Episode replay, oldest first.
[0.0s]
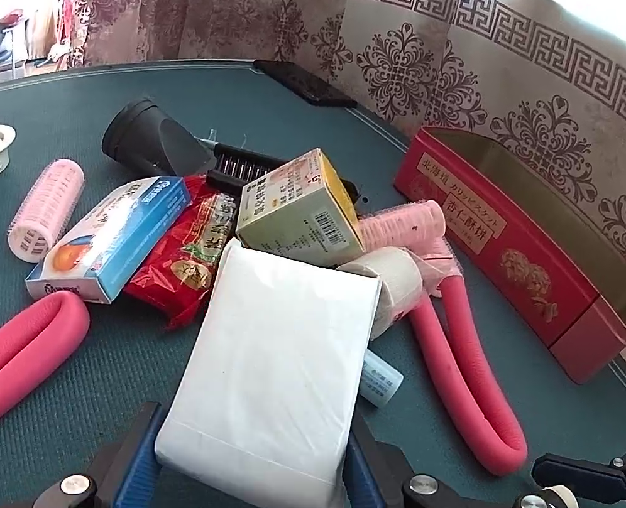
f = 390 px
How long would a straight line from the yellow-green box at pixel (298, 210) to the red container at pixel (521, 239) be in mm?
I get 179 mm.
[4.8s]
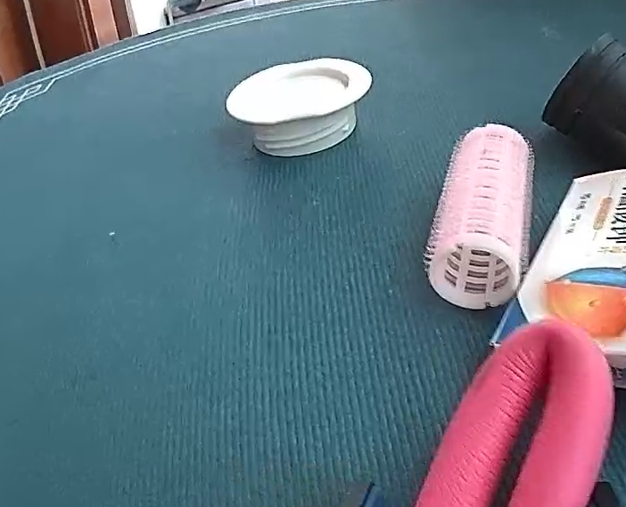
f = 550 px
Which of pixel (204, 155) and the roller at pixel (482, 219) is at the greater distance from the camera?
Pixel (204, 155) is more distant.
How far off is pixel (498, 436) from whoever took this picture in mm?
Approximately 108 mm.
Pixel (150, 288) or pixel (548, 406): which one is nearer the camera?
Pixel (548, 406), by the look of it.
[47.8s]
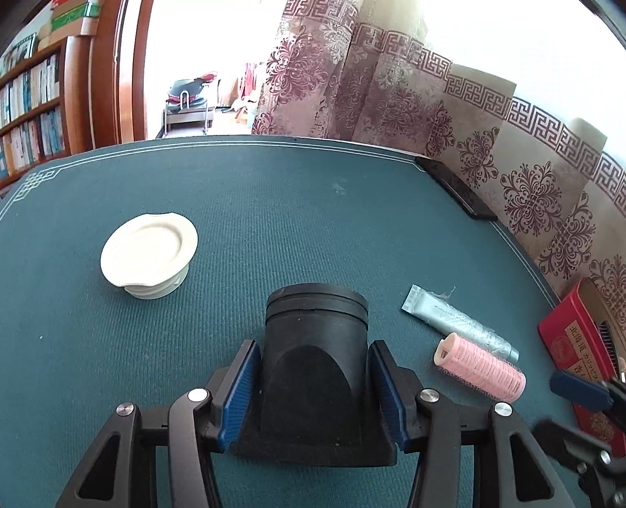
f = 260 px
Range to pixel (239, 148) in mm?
304 mm, roughly.
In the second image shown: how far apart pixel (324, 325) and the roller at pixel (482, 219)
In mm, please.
Straight line: 57 mm.
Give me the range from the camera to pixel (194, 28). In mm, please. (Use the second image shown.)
It's 438 mm away.
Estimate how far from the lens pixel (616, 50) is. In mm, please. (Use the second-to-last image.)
It's about 190 mm away.
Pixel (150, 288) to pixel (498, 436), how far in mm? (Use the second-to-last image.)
Around 138 mm, point to point.
